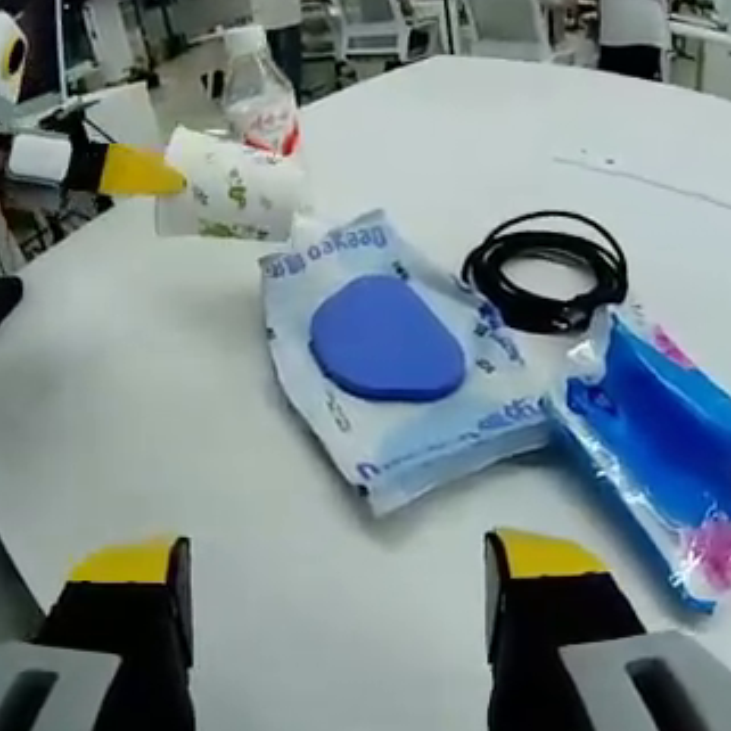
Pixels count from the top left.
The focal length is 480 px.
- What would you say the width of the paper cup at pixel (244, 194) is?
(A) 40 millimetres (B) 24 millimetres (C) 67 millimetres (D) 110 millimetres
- (C) 67 millimetres
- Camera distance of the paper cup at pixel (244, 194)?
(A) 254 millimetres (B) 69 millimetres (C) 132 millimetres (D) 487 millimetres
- (A) 254 millimetres
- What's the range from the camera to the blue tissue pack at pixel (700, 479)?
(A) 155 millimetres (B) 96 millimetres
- (A) 155 millimetres
